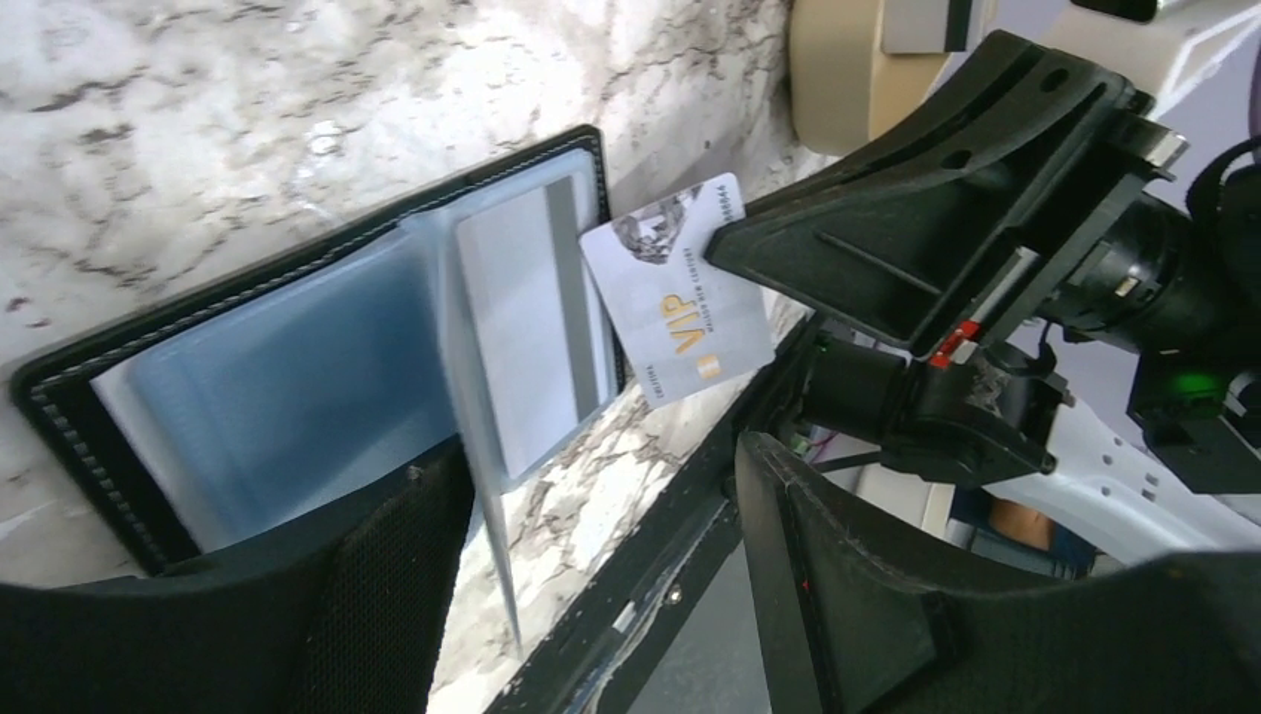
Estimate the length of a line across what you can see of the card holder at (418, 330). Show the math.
Physical size: about 13.9 cm
Edges: (90, 501), (592, 285)
Size in pixels = sqrt((592 - 90)^2 + (501 - 285)^2) = 546 px
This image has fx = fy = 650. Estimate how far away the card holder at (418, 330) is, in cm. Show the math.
Distance from the camera = focal length * physical size / size in pixels = 650 * 13.9 / 546 = 16.5 cm
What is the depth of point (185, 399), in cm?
12.4
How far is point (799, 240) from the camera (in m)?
0.214
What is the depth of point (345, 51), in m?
0.135
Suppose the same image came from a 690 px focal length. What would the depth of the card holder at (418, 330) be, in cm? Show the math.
Distance from the camera = focal length * physical size / size in pixels = 690 * 13.9 / 546 = 17.6 cm
